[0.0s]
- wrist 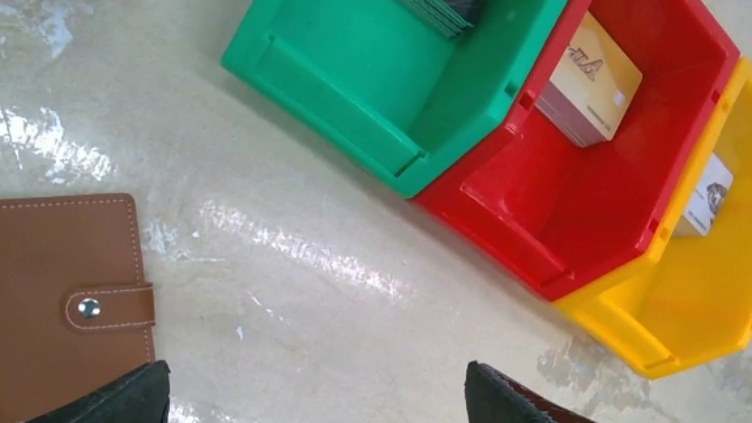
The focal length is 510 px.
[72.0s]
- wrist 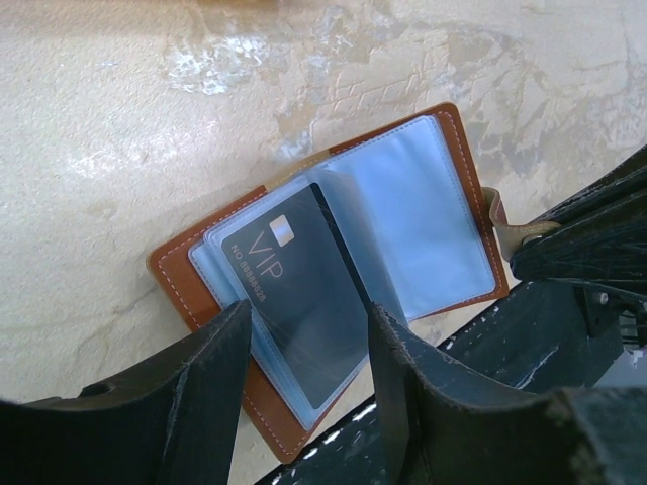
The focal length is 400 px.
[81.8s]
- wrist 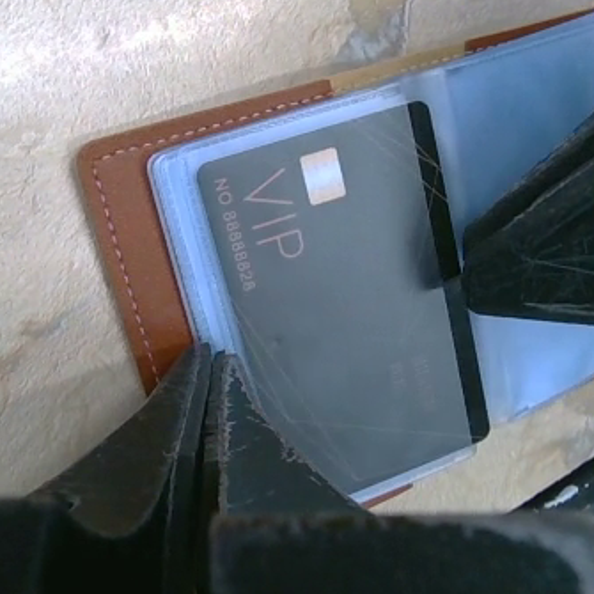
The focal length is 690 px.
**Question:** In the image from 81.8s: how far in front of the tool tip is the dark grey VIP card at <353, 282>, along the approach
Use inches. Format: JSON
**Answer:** {"answer_in": 0.7}

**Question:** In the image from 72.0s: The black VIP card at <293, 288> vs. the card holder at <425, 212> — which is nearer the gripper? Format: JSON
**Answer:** {"answer": "black VIP card"}

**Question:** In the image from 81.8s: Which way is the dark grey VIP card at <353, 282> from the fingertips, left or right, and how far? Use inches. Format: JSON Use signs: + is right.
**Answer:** {"right_in": 1.3}

